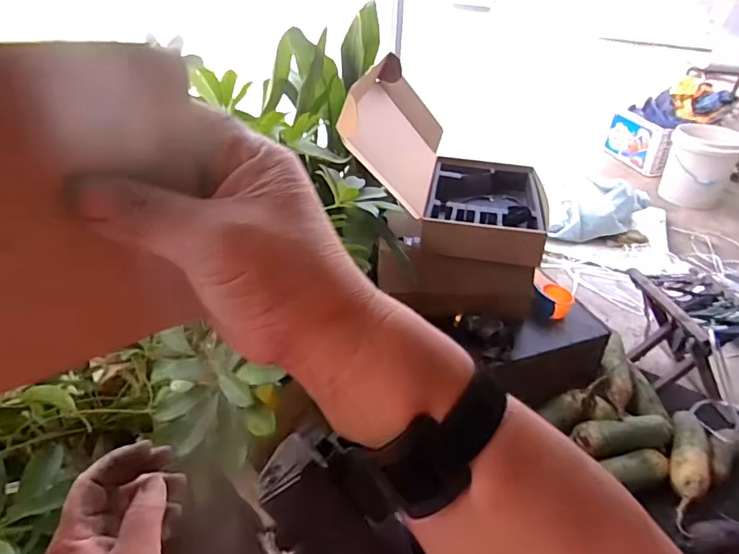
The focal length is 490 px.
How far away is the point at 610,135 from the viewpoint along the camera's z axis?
2.507 metres

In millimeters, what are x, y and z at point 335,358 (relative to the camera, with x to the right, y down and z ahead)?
(-14, 32, 203)

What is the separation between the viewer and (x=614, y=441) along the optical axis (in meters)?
1.065

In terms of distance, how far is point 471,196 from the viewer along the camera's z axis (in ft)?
4.117

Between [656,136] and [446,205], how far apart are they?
1619 millimetres

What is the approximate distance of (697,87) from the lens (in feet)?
6.641

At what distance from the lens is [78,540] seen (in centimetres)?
32.8

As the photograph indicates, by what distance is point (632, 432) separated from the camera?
3.424 ft

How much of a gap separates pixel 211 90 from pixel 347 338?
1.709 feet

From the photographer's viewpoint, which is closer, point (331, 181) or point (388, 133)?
point (331, 181)

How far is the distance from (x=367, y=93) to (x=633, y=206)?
1248 mm

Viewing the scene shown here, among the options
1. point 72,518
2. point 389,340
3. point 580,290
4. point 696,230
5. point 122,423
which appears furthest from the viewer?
point 696,230

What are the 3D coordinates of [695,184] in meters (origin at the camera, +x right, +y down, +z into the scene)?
(1.328, -0.383, 1.930)

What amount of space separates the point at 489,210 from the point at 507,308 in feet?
0.743

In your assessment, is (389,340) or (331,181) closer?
(389,340)

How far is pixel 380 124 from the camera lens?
112.9 centimetres

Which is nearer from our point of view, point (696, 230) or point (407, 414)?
point (407, 414)

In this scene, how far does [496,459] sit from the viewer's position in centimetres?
21.9

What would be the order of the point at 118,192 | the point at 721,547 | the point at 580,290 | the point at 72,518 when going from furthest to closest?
the point at 580,290
the point at 721,547
the point at 72,518
the point at 118,192

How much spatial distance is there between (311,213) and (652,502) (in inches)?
42.82

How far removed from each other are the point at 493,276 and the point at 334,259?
886 millimetres

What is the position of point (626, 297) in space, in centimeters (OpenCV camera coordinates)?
(79.4, 5.6, 149.8)

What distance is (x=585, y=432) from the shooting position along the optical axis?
110.4 cm
